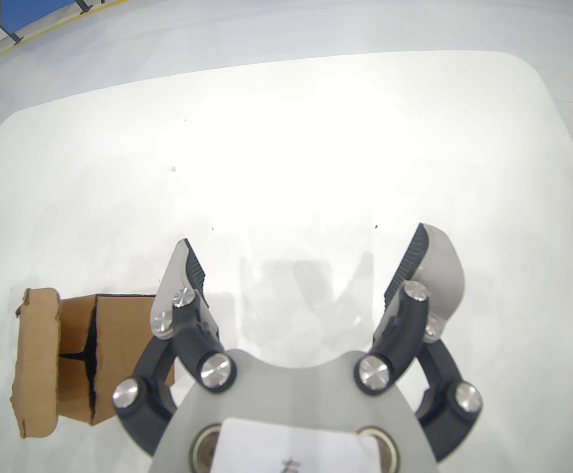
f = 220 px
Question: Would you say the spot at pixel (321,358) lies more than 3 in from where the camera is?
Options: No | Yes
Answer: Yes

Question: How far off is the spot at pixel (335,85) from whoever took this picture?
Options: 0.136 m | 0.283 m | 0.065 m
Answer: 0.283 m

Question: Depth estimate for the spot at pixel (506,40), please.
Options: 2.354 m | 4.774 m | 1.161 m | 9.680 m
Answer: 1.161 m

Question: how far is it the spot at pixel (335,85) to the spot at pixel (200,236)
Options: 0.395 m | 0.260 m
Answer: 0.260 m

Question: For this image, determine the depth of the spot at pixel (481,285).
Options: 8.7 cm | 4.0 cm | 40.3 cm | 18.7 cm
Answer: 18.7 cm

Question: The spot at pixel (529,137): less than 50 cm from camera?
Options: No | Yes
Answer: Yes

